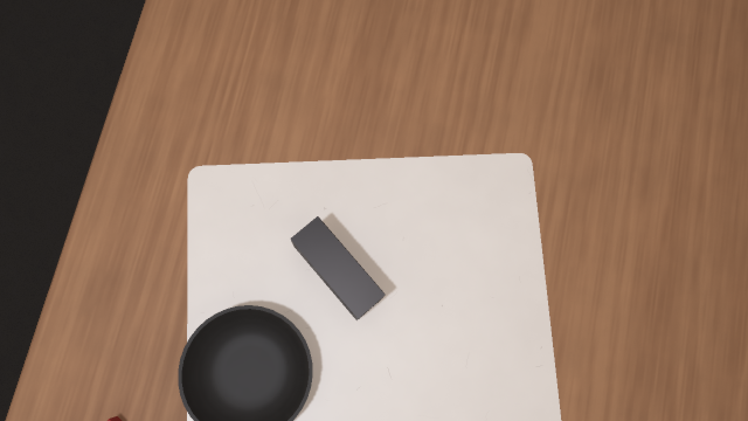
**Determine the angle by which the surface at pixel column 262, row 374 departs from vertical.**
90°

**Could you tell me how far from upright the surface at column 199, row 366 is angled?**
48°

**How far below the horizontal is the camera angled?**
78°

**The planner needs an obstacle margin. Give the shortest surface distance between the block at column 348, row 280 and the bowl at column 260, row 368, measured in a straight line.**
4 centimetres

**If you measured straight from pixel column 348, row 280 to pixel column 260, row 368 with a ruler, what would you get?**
11 centimetres

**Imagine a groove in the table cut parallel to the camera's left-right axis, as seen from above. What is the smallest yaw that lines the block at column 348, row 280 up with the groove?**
49°

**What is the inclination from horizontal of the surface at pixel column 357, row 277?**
0°

